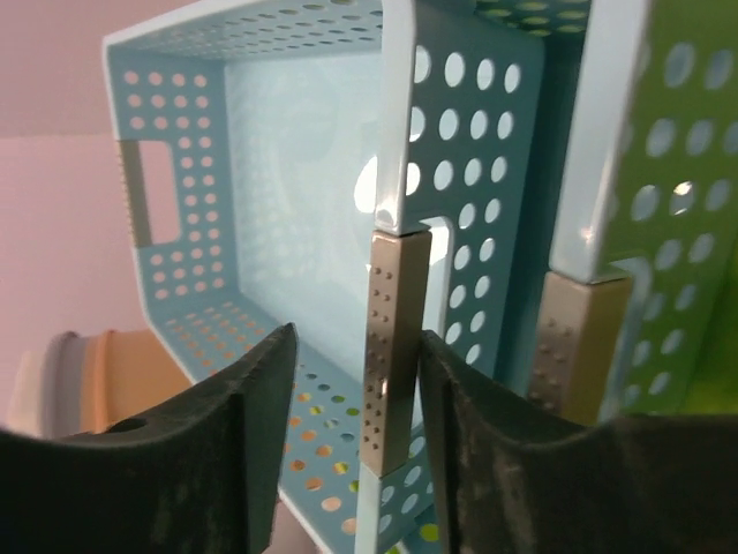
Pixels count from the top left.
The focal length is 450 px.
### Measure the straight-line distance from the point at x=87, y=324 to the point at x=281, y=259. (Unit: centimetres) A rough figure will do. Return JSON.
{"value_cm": 49}

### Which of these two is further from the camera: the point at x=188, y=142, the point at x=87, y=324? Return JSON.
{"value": "point at x=87, y=324"}

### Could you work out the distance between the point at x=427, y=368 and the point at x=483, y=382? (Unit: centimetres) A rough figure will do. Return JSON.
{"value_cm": 3}

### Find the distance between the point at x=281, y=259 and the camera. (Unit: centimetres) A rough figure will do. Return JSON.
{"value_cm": 32}

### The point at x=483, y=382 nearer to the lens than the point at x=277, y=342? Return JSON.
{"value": true}

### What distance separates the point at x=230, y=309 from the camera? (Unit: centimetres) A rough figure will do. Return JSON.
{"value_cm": 36}

